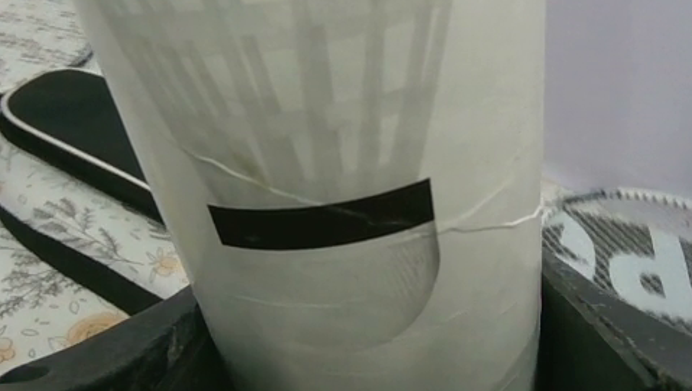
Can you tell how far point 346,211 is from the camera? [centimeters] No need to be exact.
7
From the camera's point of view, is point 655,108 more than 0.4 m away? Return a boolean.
true
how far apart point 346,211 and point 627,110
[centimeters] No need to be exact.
56
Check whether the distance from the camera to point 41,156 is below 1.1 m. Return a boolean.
true
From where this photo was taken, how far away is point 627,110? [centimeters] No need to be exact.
56
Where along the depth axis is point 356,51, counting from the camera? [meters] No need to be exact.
0.07
